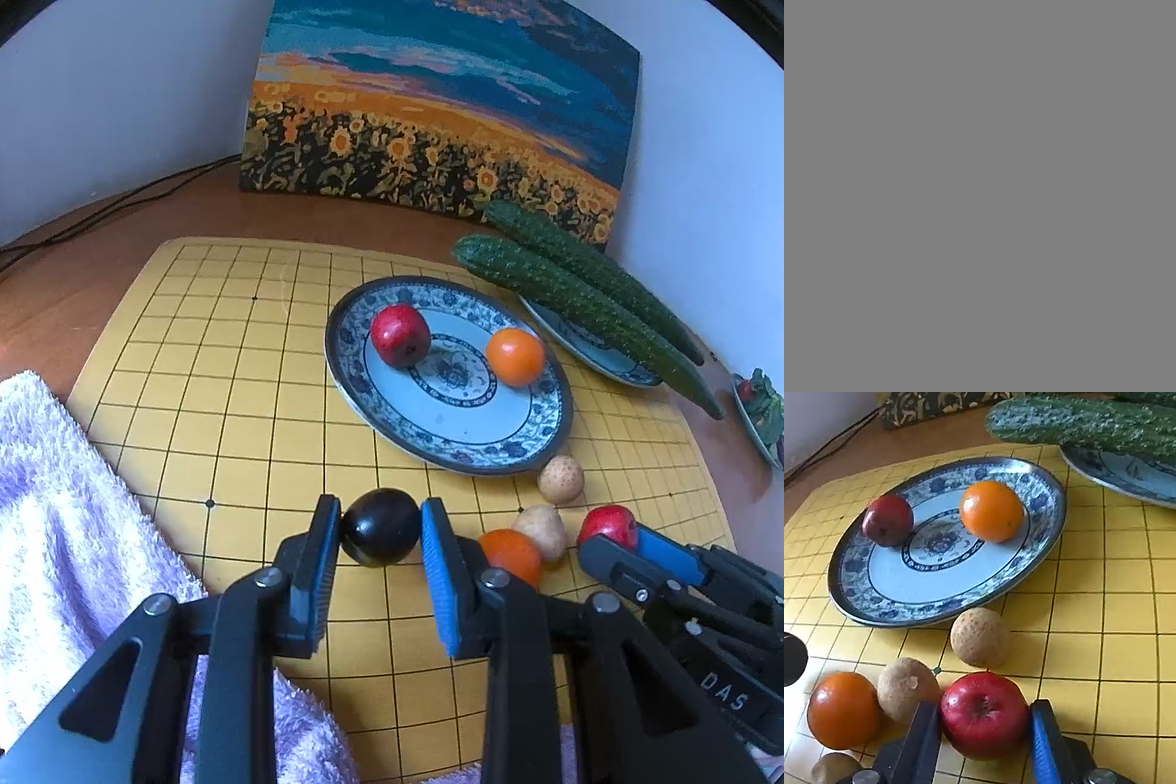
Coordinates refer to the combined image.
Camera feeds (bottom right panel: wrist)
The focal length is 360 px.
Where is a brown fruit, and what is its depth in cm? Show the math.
Position in the image: (907, 687)
Endpoints: (881, 707), (930, 669)
Span in the image = √((930 − 881)² + (707 − 669)²) = 62 px
Real span ≈ 2.4 cm
Depth = focal length × real span / span in the image = 360 × 2.4 / 62 = 13.9 cm
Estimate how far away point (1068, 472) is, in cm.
22.7
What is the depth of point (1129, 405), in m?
0.161
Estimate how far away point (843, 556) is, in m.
0.220
